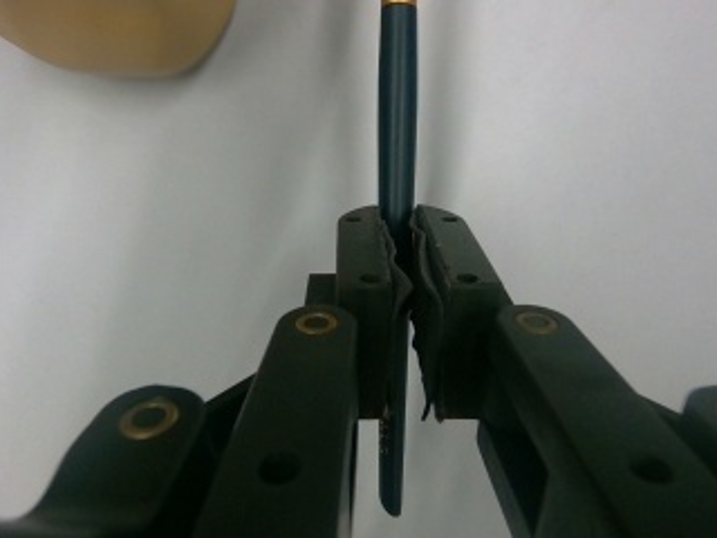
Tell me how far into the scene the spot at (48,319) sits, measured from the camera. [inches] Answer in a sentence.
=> The z-distance from the camera to the spot at (48,319) is 5.4 in.
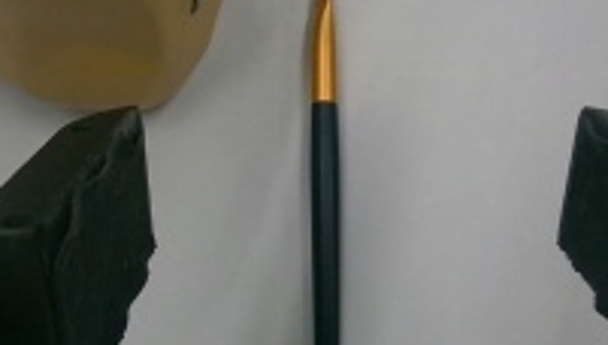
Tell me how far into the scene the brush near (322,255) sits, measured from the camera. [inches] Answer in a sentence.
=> The z-distance from the camera to the brush near (322,255) is 6.8 in.
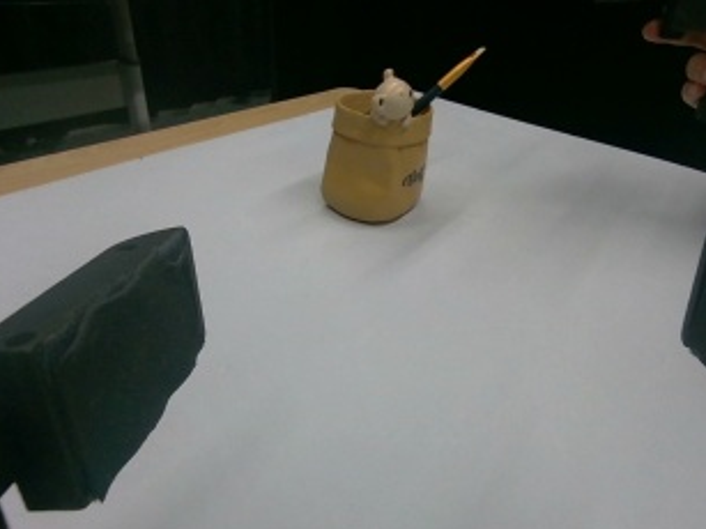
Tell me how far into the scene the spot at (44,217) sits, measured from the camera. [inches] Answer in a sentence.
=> The z-distance from the camera to the spot at (44,217) is 13.9 in.
